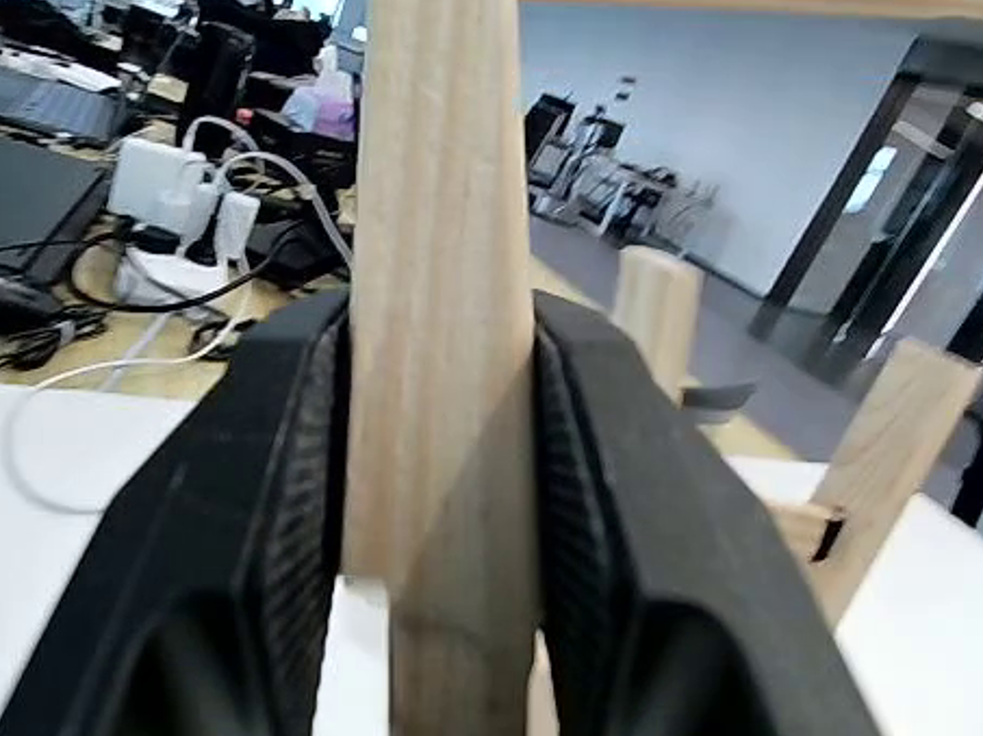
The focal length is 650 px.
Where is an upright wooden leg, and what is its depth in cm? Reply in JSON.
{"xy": [443, 55], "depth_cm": 8.7}
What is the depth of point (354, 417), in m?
0.075
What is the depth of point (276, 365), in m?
0.072
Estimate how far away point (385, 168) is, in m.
0.083
